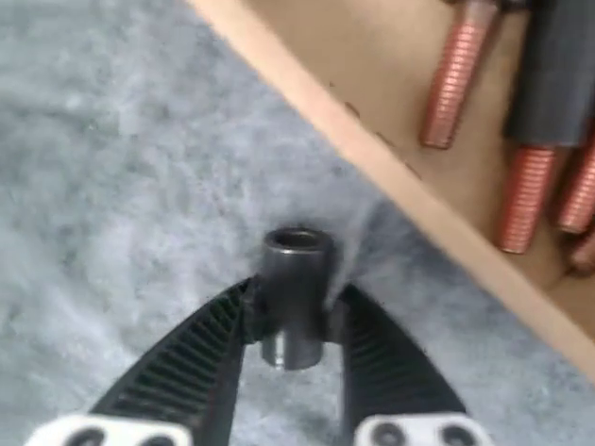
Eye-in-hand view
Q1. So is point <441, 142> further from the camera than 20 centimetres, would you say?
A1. Nope

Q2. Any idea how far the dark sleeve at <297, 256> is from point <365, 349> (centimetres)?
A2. Just about 3.0 centimetres.

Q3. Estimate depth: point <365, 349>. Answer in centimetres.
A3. 10.0 centimetres or so.

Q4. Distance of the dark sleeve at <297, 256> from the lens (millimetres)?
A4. I'd say 114 millimetres.

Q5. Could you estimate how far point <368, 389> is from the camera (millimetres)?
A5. That's 87 millimetres.

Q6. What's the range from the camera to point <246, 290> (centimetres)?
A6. 12.2 centimetres.

